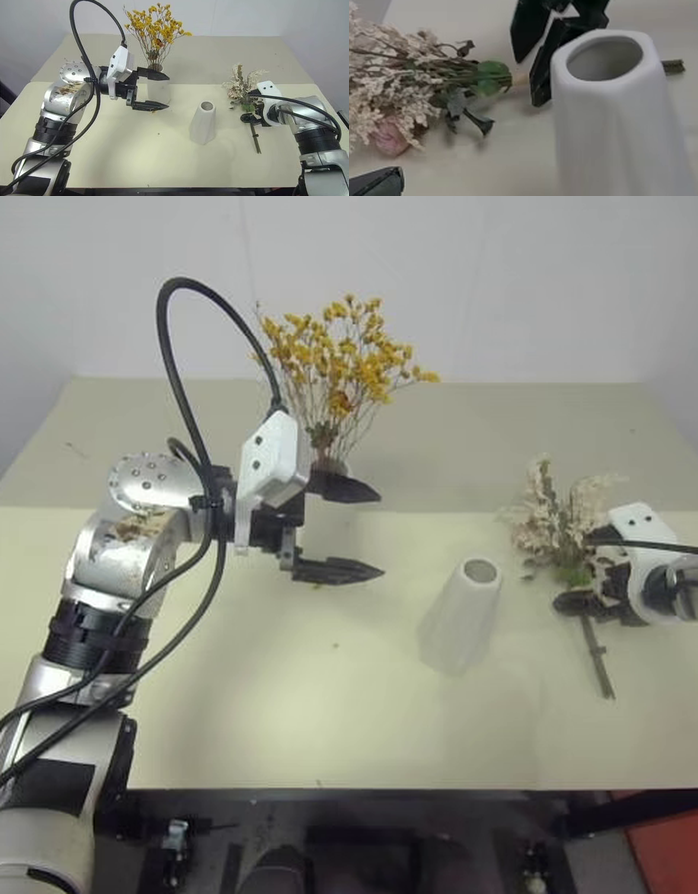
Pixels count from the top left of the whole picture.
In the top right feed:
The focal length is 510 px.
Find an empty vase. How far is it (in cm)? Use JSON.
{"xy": [622, 186], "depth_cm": 23.2}
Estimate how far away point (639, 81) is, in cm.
20.8
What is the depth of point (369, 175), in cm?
9.5
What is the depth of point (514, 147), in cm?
38.0
